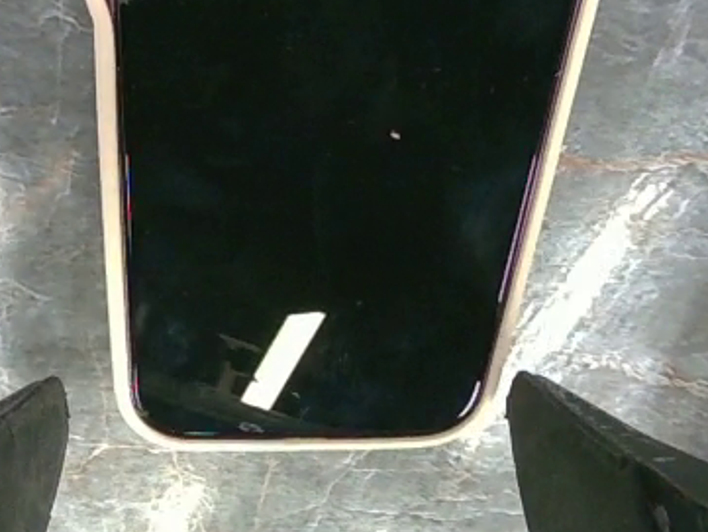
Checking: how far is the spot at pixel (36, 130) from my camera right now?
I'd estimate 12.6 cm.
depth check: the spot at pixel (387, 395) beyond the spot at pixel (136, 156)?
yes
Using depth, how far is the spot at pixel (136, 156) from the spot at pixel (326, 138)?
Around 3.1 cm.
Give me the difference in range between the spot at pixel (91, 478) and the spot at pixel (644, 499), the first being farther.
Around 7.0 cm deeper.
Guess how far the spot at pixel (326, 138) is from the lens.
Looks like 12.6 cm.
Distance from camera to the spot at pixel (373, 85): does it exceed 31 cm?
no
